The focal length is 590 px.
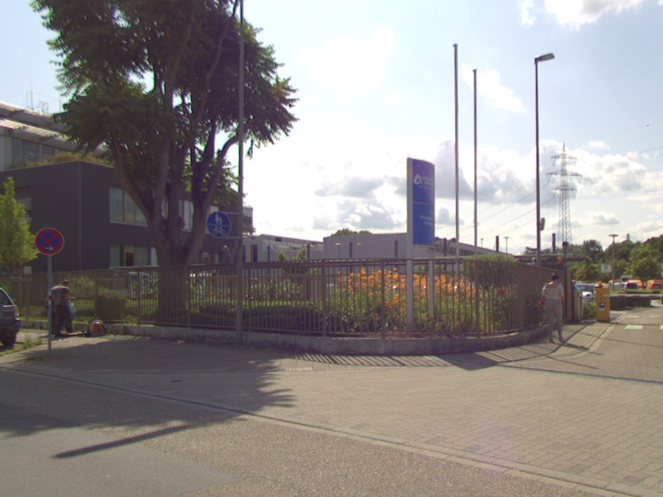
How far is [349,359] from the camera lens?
11.9 meters

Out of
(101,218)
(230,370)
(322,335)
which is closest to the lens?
(230,370)

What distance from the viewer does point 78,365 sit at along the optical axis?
12.7 m

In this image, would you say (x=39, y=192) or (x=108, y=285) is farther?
(x=39, y=192)

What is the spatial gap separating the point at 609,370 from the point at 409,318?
189 inches

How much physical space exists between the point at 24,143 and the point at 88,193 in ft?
31.0

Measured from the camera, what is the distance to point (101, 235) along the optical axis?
4115 centimetres

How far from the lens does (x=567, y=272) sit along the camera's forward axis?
20.0 meters

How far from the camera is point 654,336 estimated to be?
15.3 metres

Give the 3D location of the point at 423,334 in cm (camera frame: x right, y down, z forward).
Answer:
(196, 178, 1224)

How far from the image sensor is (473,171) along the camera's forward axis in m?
17.9

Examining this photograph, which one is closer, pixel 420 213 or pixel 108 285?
pixel 420 213

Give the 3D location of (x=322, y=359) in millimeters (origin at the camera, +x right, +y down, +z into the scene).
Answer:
(-156, 2212, 12015)

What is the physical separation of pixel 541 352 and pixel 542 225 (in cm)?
711

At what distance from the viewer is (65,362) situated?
13.2 meters

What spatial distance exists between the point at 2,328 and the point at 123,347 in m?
3.62

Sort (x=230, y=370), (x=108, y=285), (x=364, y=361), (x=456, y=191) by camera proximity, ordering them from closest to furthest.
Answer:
1. (x=230, y=370)
2. (x=364, y=361)
3. (x=456, y=191)
4. (x=108, y=285)

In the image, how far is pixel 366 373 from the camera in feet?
33.2

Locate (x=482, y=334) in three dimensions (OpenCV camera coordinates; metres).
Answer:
(3.58, 1.98, 13.52)

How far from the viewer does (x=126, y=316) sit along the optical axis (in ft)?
59.7

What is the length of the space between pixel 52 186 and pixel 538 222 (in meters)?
34.0

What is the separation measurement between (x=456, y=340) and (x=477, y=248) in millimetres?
5586

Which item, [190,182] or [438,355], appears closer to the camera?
[438,355]
